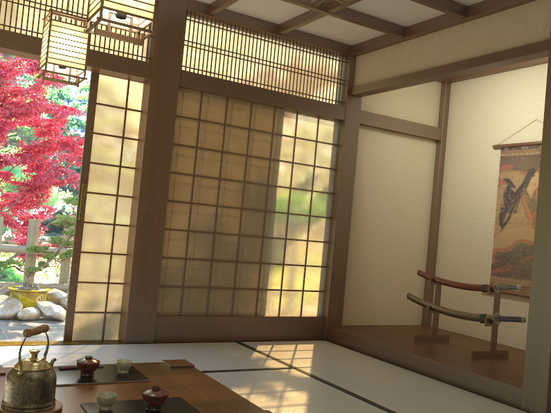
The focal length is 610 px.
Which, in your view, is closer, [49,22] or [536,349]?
[49,22]

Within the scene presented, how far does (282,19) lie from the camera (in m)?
5.67

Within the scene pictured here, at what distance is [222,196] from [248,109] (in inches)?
33.6

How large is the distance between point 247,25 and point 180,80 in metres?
0.87

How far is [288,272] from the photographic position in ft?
19.7

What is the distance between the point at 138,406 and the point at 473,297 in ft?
15.8

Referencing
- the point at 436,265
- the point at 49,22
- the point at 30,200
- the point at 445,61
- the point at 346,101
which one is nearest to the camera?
the point at 49,22

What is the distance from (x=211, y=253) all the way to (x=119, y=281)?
848mm

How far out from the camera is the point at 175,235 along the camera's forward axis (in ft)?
17.8

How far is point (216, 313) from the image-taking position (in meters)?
5.63

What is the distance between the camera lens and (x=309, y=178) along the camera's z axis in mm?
6122

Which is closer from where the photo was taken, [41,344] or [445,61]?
[41,344]

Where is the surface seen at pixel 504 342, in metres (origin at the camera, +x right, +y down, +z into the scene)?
(2.25, 1.33, 6.01)

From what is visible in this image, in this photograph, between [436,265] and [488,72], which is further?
[436,265]

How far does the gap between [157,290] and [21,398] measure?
3120 mm

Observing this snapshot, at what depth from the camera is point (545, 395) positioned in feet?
13.1

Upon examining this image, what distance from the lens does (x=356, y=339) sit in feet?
18.9

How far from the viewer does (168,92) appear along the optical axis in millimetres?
5266

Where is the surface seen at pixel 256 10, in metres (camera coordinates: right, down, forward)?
(-0.17, -1.75, 5.50)

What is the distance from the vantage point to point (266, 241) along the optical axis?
5.89 metres

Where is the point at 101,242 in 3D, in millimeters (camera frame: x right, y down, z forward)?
(-1471, 304, 5206)

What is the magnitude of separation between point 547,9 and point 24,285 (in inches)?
229

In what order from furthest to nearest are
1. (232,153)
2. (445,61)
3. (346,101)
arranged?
(346,101)
(232,153)
(445,61)
